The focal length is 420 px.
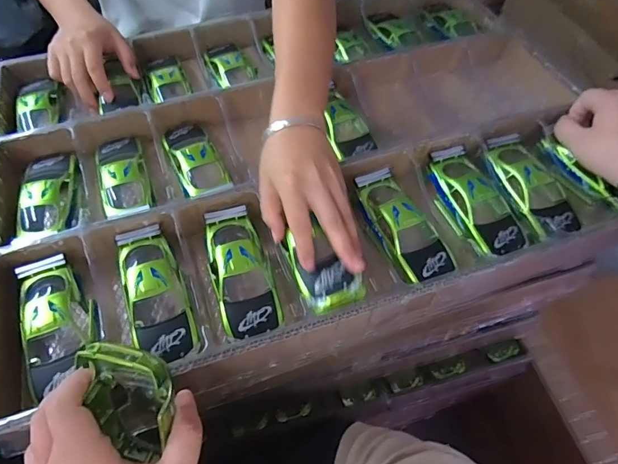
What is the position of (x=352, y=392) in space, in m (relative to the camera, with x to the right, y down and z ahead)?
(0.066, 0.245, 0.631)

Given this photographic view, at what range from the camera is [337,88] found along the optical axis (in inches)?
20.52

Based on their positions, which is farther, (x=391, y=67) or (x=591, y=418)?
(x=591, y=418)

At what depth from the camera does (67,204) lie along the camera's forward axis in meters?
0.408

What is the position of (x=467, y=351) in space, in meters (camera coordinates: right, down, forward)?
(0.249, 0.189, 0.670)

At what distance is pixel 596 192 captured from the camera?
0.460m

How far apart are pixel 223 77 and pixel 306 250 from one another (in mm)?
303

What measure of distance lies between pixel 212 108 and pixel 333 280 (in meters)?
0.258

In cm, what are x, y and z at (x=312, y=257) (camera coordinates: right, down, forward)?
(0.2, 2.2, 34.6)

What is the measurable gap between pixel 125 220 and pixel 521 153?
16.69 inches

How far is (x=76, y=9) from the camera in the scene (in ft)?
1.738

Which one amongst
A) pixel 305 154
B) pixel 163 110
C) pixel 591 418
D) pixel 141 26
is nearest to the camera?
pixel 305 154

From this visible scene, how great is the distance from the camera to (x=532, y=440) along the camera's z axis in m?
0.793

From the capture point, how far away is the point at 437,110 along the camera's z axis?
0.551 meters

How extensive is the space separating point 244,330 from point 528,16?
74.80 inches

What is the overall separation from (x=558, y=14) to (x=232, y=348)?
6.030 ft

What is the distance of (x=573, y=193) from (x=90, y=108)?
568mm

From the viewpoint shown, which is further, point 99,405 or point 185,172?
point 185,172

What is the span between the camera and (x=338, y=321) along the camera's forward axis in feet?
1.097

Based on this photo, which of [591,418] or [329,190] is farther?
[591,418]

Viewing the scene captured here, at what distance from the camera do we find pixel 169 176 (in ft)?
1.517

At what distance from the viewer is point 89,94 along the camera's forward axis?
0.496 m

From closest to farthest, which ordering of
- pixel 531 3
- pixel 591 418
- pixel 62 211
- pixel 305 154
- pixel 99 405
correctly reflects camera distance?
pixel 99 405 → pixel 305 154 → pixel 62 211 → pixel 591 418 → pixel 531 3
